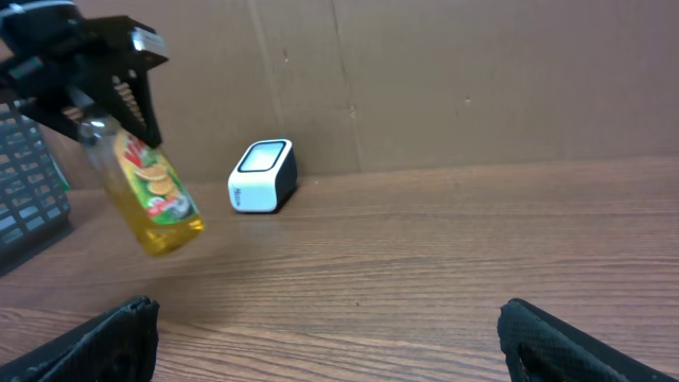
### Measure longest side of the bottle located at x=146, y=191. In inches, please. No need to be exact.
5 inches

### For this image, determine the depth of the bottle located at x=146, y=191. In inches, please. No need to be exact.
11 inches

